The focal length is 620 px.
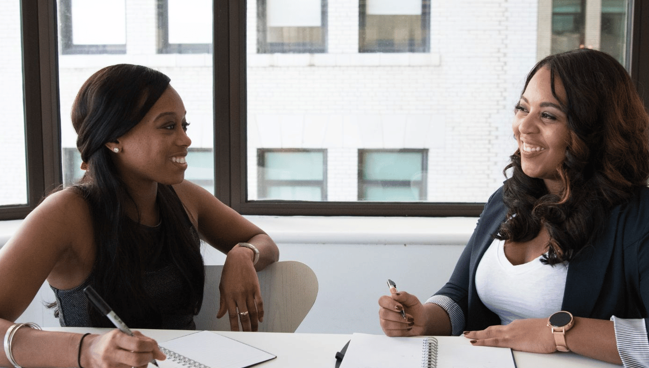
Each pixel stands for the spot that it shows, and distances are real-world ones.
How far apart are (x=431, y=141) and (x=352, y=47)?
2.15 feet

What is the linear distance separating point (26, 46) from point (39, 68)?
12 centimetres

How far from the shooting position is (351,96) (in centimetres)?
327

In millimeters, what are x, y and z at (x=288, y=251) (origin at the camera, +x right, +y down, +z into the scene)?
(-169, 313, 2874)

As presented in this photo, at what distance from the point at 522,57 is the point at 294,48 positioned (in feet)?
3.95

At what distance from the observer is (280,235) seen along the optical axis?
2828mm

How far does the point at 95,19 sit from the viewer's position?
3.18m

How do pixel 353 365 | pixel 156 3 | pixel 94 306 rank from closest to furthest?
1. pixel 353 365
2. pixel 94 306
3. pixel 156 3

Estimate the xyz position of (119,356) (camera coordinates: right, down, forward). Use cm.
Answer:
(-38, 32, 115)

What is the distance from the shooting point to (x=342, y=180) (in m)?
3.32

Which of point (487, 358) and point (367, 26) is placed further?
point (367, 26)

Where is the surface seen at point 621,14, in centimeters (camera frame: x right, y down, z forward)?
(156, -89, 322)

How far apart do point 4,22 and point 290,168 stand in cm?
160

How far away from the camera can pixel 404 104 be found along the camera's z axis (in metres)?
3.27

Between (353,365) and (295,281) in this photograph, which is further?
(295,281)

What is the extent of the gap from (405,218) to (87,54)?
6.12ft

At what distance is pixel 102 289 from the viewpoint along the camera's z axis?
1.61 metres

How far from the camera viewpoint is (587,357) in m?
1.32

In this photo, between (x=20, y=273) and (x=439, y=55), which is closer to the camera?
(x=20, y=273)

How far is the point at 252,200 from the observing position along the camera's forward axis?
327cm

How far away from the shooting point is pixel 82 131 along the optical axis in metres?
1.74

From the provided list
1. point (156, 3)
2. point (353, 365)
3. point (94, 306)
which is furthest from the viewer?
point (156, 3)

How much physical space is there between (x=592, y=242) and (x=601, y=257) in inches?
1.6
